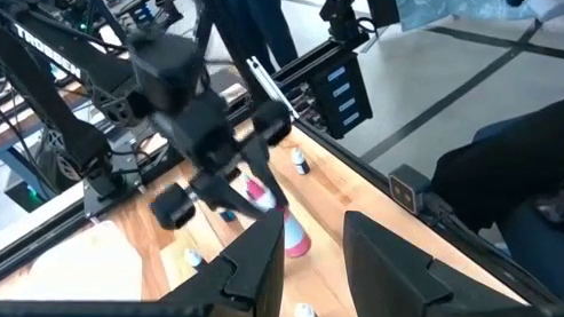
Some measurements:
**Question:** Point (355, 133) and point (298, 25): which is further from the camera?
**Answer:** point (298, 25)

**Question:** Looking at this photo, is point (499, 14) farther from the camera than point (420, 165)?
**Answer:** yep

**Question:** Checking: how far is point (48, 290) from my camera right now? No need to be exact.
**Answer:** ~2 ft

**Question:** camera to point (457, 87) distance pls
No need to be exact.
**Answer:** ~7 ft

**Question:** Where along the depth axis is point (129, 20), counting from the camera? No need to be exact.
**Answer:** ~7 ft

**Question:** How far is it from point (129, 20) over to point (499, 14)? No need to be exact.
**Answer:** ~7 ft

